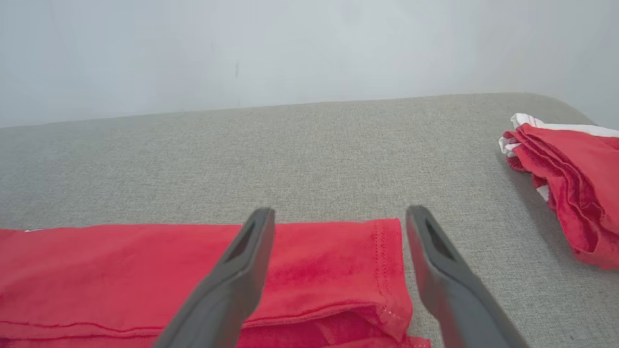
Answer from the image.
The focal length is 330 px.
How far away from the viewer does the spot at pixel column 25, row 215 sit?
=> 30.1 cm
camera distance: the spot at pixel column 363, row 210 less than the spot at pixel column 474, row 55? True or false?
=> True
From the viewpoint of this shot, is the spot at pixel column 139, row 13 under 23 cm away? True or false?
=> False
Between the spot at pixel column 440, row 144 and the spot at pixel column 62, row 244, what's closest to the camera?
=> The spot at pixel column 62, row 244
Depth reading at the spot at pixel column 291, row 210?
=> 26.8 cm
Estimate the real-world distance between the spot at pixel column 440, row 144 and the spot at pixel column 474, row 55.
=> 31.3 cm
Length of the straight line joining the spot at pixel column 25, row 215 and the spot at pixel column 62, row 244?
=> 8.9 cm
